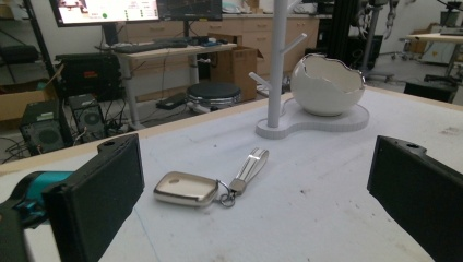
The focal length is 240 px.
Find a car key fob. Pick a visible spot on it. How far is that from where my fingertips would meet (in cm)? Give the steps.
Where the fingertips would meet: pixel (251, 146), depth ~ 11.4 cm
Car key fob: pixel (183, 188), depth ~ 26.5 cm
Forward = object depth - fingertip depth = 26.5 - 11.4 = 15.1 cm
Right of the fingertips ~ -6.3 cm
Down from the fingertips ~ 5.6 cm
Total distance = sqrt(forward**2 + right**2 + down**2) = sqrt(15.1**2 + (-6.3)**2 + 5.6**2) = 17.3 cm
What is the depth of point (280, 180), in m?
0.299
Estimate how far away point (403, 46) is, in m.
4.387
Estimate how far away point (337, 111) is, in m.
0.434
